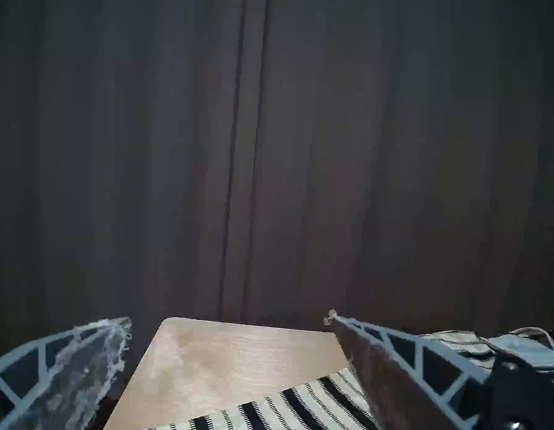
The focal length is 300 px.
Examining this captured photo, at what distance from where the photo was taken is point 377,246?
107.7 cm

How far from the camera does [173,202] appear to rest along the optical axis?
982 millimetres

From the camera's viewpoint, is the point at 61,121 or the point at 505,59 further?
the point at 505,59

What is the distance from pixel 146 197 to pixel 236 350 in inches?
28.93

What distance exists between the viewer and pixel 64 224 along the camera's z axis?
95.9cm

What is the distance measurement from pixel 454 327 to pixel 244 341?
3.586 ft

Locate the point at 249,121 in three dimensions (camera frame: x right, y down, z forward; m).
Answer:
(-0.084, -0.299, 0.956)

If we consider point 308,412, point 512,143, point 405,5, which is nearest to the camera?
point 308,412

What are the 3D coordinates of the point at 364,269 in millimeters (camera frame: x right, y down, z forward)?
(317, 191, 1090)

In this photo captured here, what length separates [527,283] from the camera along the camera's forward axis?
1131mm

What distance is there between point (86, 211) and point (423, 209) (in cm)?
117.8

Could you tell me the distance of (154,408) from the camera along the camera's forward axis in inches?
10.91

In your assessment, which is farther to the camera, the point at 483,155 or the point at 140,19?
the point at 483,155

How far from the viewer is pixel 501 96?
3.289 ft

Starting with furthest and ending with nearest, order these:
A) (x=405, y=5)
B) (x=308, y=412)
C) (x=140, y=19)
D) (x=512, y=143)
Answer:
(x=512, y=143) > (x=405, y=5) > (x=140, y=19) > (x=308, y=412)

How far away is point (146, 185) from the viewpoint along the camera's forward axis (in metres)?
0.965

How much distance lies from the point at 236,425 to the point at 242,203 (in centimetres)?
77.3

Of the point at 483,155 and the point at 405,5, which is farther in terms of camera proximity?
the point at 483,155

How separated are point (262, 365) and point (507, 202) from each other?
114.0 cm

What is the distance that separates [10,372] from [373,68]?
111.8 centimetres

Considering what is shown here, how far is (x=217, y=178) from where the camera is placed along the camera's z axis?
0.978m

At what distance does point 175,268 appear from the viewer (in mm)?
1023

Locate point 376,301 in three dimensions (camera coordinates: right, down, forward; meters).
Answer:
(0.374, 0.317, 1.117)
